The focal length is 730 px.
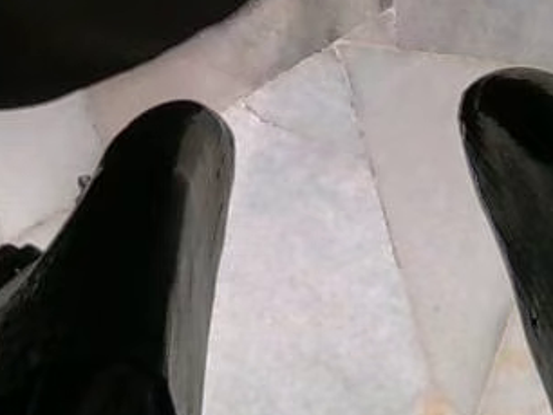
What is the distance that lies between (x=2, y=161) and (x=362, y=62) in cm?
33.1

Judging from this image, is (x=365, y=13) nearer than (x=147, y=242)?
No

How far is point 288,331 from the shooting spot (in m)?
0.688

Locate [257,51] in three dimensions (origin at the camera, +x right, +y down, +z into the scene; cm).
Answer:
(-1.7, -13.9, 64.7)

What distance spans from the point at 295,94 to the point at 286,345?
8.98 inches

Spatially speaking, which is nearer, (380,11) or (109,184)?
(109,184)

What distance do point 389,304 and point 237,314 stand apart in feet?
0.458

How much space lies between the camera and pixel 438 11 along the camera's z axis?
0.663 metres

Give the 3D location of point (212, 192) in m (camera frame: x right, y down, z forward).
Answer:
(-0.008, -0.002, 0.095)

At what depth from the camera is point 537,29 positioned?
67.9 centimetres

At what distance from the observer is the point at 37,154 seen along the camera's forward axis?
63.3cm

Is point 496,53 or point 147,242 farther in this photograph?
point 496,53

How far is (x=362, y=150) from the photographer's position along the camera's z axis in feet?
2.202

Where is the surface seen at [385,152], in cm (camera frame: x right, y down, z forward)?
(9.9, -5.0, 67.4)

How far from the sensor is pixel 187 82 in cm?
64.3

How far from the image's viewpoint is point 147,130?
8.8cm

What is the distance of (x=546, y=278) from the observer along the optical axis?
0.086 meters

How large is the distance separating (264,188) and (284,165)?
0.028 metres

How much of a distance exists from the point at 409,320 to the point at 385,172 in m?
0.139

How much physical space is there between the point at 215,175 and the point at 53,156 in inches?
22.52

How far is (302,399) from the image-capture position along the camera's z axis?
2.295 ft
